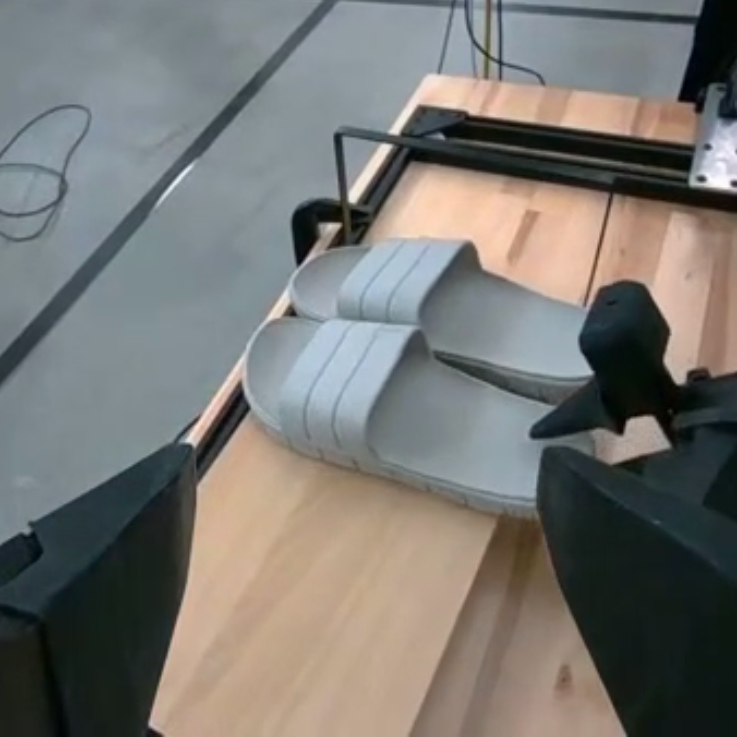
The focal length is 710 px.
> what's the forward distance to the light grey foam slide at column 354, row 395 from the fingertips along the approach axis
About 347 mm, forward only.
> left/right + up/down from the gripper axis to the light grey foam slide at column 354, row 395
Shift 22 mm to the right and 138 mm down.
